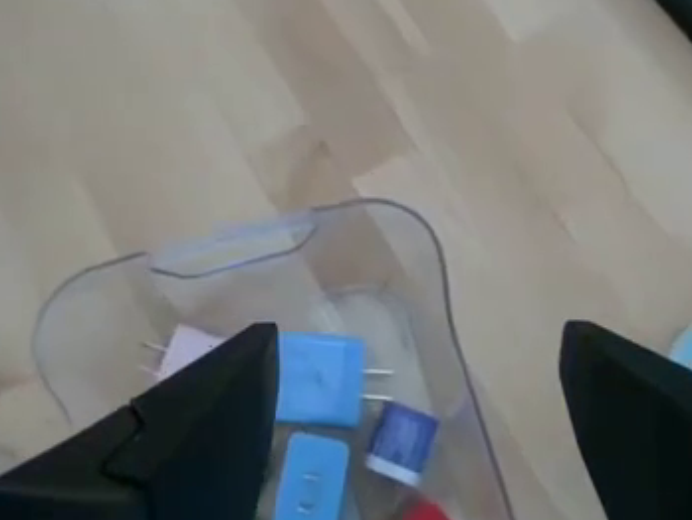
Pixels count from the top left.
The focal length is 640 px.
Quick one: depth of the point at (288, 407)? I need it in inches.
12.6 inches
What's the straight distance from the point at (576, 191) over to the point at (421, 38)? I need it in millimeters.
139 millimeters
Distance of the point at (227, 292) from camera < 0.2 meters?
no
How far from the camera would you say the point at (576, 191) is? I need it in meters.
0.380 meters
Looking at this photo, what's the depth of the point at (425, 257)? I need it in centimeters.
37.2 centimeters
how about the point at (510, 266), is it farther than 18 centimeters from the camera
yes
